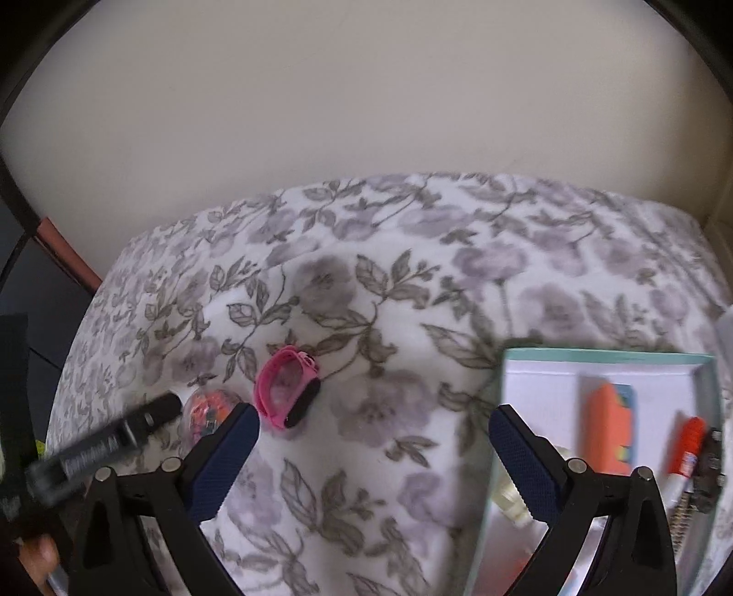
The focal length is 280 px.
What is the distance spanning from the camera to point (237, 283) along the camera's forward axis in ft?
0.996

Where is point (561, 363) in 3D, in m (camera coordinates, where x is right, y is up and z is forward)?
(0.134, -0.028, 0.165)

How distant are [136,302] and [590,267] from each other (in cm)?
64.1

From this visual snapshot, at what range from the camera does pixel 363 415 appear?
0.197 m

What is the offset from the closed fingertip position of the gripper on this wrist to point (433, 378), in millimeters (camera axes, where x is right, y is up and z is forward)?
(43, -3, 70)

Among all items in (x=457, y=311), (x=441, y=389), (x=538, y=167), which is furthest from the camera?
(x=538, y=167)

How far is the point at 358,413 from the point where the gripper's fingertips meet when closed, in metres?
0.076

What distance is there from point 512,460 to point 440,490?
99 millimetres

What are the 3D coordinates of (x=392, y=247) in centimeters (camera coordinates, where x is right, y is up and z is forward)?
(2.0, 7.5, 27.1)

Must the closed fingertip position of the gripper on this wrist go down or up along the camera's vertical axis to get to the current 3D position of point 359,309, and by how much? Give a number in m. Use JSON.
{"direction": "up", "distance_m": 0.049}

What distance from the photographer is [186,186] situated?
42.4cm

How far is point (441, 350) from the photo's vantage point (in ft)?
0.682

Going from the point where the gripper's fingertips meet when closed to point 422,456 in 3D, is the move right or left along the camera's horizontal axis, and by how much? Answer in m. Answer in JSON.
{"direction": "right", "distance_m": 0.033}

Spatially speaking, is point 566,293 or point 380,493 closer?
point 380,493

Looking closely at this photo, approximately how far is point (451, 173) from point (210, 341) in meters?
0.355

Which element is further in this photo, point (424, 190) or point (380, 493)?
point (424, 190)

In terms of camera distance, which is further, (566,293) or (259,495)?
(566,293)

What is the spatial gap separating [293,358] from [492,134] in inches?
13.51

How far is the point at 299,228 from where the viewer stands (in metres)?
0.326

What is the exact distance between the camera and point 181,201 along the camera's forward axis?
458 millimetres

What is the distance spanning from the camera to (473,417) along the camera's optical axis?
0.583 feet

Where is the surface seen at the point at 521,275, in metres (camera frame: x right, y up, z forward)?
(0.132, 0.042, 0.223)

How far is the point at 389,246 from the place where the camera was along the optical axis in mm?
273

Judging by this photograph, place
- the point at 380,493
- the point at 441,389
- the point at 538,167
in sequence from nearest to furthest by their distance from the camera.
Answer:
the point at 380,493 < the point at 441,389 < the point at 538,167

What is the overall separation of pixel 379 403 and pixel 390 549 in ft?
0.353

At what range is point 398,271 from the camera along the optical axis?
0.254 metres

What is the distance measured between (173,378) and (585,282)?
17.10 inches
